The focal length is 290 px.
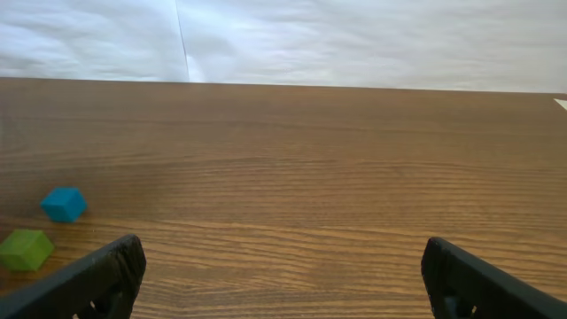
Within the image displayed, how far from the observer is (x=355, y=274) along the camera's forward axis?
26.9 cm

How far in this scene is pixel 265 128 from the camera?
0.473m

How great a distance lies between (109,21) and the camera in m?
0.560

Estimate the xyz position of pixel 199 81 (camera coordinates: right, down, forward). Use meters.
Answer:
(-0.178, -0.176, 0.625)

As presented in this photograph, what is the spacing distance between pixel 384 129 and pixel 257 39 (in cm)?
30.1

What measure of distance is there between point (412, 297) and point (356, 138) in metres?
0.254

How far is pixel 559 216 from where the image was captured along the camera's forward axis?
32.8cm

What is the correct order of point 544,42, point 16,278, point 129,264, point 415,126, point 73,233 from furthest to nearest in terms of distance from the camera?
point 544,42
point 415,126
point 73,233
point 16,278
point 129,264

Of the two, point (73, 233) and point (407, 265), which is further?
point (73, 233)

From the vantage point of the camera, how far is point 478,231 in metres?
0.310

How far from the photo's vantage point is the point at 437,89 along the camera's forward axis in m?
0.605

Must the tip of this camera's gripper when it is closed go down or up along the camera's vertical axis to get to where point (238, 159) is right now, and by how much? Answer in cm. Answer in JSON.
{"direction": "up", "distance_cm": 3.4}

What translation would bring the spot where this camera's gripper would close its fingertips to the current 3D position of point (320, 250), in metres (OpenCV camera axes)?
(0.038, 0.057, 0.191)

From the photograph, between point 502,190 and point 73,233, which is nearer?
point 73,233

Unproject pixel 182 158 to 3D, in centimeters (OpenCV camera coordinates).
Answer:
(-14.2, -0.6, 41.0)

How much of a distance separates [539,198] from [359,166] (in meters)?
0.217

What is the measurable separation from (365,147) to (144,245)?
1.041ft

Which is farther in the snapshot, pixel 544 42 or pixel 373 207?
pixel 544 42

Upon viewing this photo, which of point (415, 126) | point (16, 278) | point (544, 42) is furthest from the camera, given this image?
point (544, 42)

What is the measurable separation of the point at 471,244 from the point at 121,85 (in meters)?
0.661

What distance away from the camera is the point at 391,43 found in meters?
0.559

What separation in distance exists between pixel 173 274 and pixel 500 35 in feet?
2.198

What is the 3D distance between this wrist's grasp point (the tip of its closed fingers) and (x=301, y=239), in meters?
0.207

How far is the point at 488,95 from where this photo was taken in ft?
1.926

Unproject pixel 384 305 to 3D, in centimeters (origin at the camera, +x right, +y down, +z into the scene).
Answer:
(8.8, 12.2, 24.6)

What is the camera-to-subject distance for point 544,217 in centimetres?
32.7

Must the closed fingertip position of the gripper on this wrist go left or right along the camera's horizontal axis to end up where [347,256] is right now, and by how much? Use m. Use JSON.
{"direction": "right", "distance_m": 0.064}
